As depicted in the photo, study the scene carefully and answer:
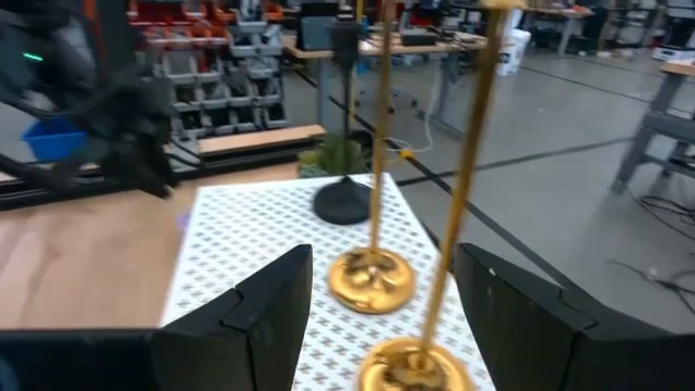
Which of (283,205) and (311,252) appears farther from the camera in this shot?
(283,205)

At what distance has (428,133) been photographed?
2.995m

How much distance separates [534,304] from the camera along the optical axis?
0.220 feet

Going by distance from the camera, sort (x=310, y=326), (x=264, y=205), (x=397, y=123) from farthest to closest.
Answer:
(x=397, y=123) → (x=264, y=205) → (x=310, y=326)

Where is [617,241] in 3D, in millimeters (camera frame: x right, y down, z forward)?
(1414, 235, 1836)

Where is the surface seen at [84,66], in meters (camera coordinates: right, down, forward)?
(-0.282, -0.138, 0.370)

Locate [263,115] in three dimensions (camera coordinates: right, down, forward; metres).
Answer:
(-0.560, -0.531, 2.297)

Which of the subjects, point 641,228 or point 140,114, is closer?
point 140,114

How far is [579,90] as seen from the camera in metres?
4.256

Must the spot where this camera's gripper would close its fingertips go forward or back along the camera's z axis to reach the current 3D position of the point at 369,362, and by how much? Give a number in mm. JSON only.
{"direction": "forward", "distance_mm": 102}

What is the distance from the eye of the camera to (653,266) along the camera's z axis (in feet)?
5.506

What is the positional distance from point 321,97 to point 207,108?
0.948 m

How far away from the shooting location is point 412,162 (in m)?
2.523

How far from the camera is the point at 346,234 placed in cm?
32.3

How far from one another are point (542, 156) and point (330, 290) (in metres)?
2.871

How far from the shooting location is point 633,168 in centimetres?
220.9

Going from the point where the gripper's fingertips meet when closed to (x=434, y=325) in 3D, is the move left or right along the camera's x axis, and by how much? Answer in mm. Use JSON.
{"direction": "right", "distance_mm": 31}

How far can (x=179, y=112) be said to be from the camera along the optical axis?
7.016 ft

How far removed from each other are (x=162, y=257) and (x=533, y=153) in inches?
111.18

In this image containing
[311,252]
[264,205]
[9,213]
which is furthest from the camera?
[9,213]

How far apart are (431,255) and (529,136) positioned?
3132mm

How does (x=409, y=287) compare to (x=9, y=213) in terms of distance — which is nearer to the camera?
(x=409, y=287)

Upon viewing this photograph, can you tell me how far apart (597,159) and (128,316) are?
3.155m

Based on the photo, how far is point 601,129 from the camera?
3.196 meters

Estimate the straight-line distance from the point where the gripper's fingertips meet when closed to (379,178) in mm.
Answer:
121

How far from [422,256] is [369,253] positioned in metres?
0.061

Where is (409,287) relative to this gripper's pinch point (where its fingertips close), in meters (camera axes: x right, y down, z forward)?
(0.035, 0.048, 0.152)
